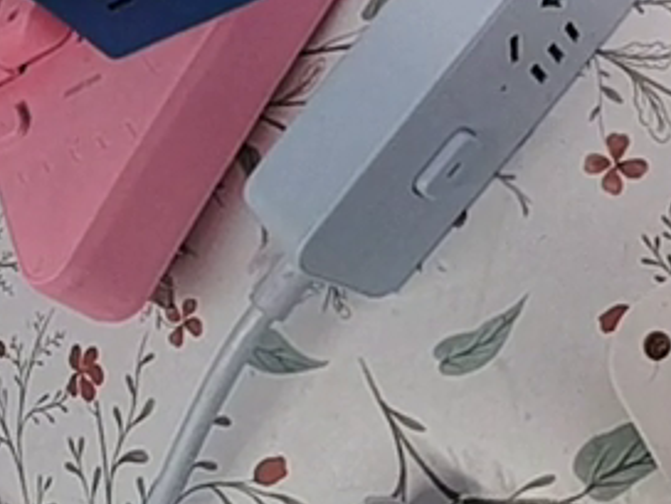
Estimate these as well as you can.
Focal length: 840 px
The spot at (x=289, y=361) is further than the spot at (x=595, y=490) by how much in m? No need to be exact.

0.05 m.

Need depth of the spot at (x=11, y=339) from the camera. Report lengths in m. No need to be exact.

0.29 m.

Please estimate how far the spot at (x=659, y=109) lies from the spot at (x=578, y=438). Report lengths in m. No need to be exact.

0.08 m.

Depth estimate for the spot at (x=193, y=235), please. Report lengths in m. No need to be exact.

0.25 m.

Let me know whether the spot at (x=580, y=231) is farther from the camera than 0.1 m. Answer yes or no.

Yes.

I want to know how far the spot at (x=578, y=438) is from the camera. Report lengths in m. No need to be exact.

0.18 m.

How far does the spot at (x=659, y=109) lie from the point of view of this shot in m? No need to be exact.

0.18 m.

